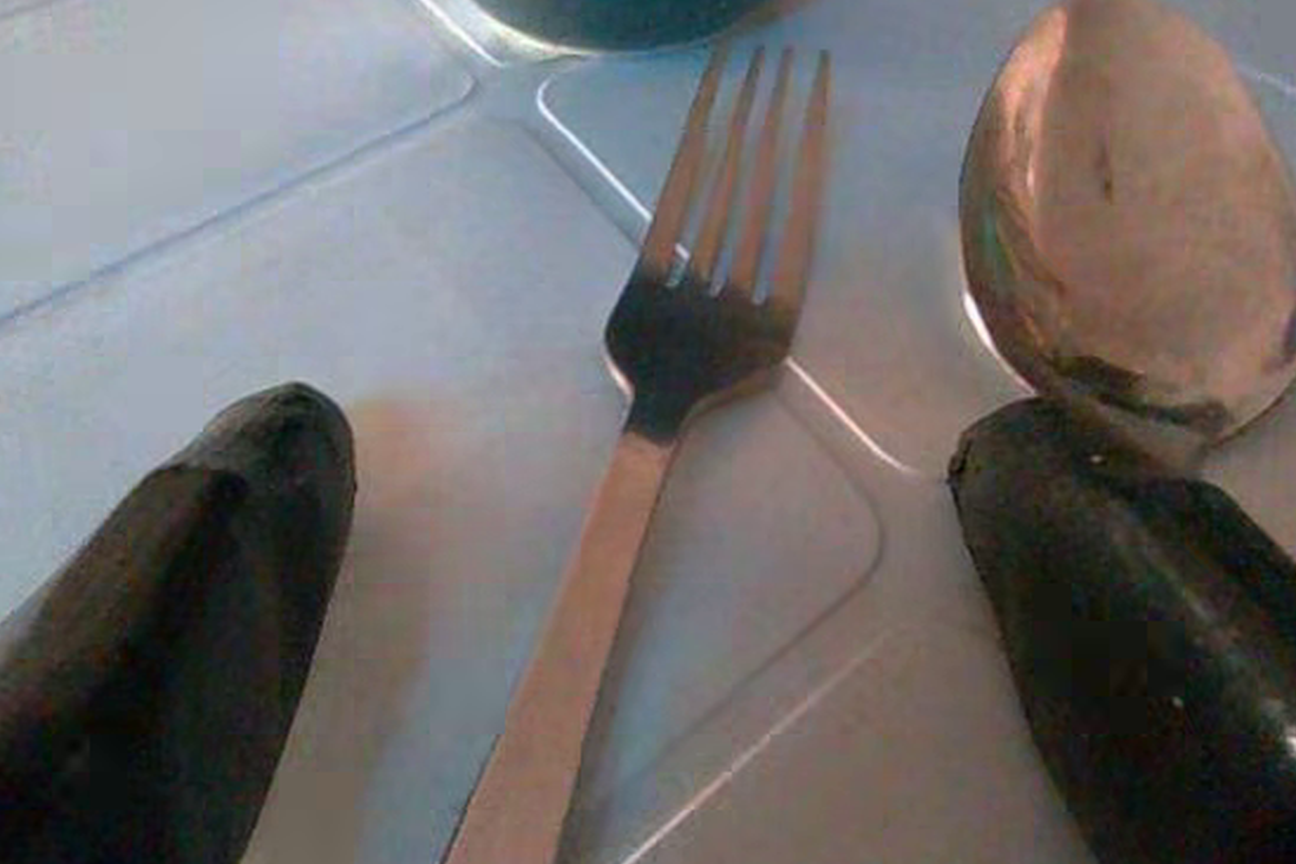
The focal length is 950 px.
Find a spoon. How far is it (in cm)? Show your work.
Position in the image: (1139, 206)
Edge pixels: (1031, 26), (1226, 435)
Size in pixels = sqrt((1226 - 1031)**2 + (435 - 26)**2) = 453 px
Real size ~ 5.2 cm
Distance = focal length * real size / size in pixels = 950 * 5.2 / 453 = 10.9 cm
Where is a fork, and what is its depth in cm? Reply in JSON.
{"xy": [629, 440], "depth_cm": 10.8}
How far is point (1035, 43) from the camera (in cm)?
11.3
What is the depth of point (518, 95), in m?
0.159
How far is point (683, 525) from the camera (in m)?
0.103
